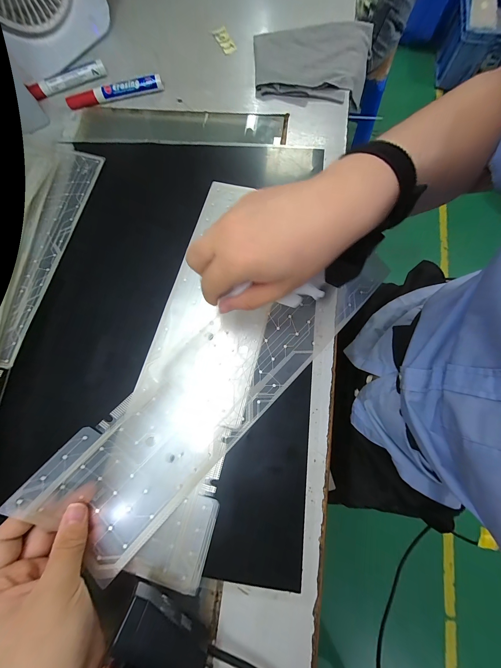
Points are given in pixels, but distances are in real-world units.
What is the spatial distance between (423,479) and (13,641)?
1.526 feet

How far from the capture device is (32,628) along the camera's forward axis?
0.501 ft

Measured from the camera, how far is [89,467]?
21.1cm

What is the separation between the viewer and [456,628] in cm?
85.4

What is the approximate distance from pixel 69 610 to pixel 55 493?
0.254 feet

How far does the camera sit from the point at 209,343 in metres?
0.260

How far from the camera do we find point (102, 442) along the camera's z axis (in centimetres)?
21.4

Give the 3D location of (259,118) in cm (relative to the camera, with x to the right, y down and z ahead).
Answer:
(1.2, -30.1, 33.1)

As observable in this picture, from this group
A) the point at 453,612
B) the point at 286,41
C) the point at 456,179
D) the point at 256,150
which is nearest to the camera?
the point at 456,179

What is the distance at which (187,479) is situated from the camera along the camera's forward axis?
0.739ft

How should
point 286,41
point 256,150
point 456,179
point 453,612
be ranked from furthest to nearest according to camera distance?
point 453,612 > point 286,41 > point 256,150 > point 456,179

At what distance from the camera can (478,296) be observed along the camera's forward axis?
0.247 metres

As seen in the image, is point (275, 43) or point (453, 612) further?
point (453, 612)

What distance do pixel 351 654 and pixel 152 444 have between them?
4.121 feet

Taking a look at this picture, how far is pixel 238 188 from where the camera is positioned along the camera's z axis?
0.985ft

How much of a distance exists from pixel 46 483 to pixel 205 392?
0.144 m

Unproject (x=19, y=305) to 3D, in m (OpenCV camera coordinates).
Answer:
(-0.252, -0.031, 0.260)

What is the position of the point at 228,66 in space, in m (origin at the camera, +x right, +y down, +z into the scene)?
(-0.033, -0.400, 0.356)

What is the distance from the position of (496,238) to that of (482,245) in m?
0.028

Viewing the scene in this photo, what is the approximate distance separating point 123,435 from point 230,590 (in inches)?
6.45

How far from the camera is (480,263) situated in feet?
2.173

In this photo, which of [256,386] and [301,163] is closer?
[256,386]

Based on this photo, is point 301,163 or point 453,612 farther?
point 453,612
